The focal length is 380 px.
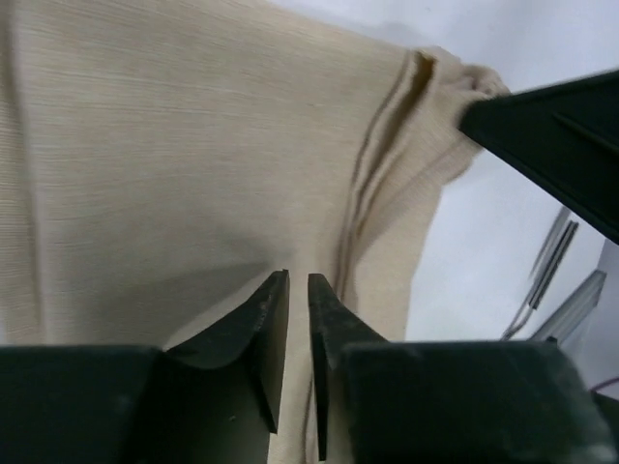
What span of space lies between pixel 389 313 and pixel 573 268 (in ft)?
1.406

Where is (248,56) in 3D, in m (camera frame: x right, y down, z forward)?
(-0.022, -0.061, 0.126)

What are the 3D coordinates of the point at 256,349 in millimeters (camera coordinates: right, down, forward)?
(-12, 23, 79)

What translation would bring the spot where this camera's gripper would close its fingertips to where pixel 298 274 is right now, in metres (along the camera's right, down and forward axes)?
(-0.001, 0.001, 0.026)

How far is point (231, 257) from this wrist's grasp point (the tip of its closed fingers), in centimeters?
2.7

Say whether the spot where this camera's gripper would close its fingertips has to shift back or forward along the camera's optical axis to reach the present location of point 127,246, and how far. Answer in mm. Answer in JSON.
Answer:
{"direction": "back", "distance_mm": 28}

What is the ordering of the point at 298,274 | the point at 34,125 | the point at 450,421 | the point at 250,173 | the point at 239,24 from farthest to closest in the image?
the point at 298,274, the point at 250,173, the point at 239,24, the point at 34,125, the point at 450,421

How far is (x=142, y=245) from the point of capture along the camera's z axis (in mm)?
125

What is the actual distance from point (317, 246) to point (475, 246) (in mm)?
170

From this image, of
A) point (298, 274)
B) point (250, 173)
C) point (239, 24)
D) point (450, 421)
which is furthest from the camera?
point (298, 274)

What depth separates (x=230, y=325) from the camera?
0.090 meters

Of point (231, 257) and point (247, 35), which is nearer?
point (247, 35)

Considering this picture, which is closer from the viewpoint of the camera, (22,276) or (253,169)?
(22,276)

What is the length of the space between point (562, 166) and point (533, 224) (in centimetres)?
24.7

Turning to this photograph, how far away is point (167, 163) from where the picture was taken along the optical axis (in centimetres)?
12.2

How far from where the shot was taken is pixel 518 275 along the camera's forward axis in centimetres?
37.8

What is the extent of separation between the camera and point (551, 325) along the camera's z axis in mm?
521

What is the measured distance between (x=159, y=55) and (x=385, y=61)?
0.092 m

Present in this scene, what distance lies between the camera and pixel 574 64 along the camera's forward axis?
30.6cm

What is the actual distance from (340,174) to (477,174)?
0.135 metres

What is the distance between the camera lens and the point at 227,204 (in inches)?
5.53

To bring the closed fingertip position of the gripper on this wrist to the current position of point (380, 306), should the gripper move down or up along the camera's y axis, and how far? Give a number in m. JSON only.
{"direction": "down", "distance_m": 0.022}

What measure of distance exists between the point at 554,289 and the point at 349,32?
0.470 metres

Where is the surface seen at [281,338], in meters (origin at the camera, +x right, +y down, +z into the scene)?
(-0.011, 0.036, 0.135)

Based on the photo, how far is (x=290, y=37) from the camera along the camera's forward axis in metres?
0.132

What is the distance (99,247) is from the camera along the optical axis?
117 mm

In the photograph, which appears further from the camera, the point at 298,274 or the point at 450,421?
the point at 298,274
